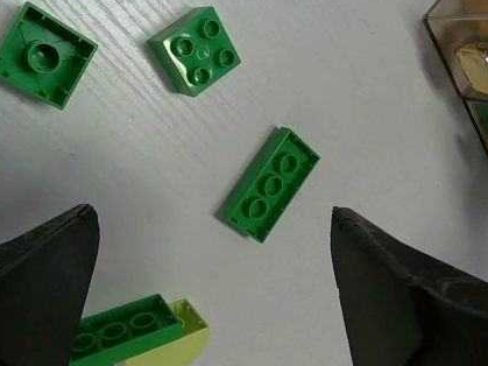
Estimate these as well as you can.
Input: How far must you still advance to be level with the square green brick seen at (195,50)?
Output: 0.098 m
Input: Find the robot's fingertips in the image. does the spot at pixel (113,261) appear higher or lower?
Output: lower
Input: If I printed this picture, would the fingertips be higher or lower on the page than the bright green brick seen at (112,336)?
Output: higher
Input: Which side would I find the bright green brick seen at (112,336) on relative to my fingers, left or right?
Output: left
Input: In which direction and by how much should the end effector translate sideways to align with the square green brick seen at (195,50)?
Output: left: 0.011 m
